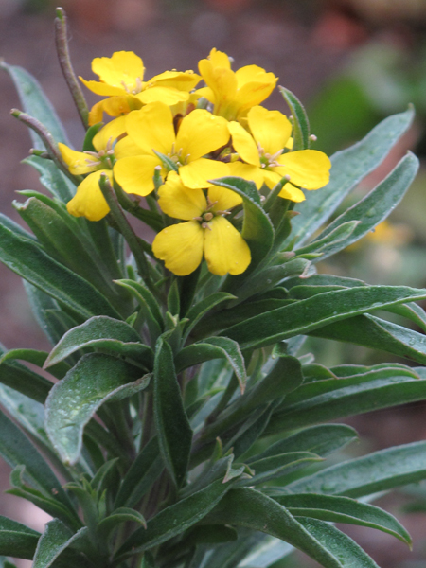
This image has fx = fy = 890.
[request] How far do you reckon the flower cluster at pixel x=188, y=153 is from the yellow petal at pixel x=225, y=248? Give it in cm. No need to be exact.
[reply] 2 cm
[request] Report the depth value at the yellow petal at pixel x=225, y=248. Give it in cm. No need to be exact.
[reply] 17 cm
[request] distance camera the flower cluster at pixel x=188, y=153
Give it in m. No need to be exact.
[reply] 0.17 m
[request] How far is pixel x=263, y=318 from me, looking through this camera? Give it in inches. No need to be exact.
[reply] 7 in
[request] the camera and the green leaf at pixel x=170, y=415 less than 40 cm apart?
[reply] yes
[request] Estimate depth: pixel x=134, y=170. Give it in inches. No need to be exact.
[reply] 6 in
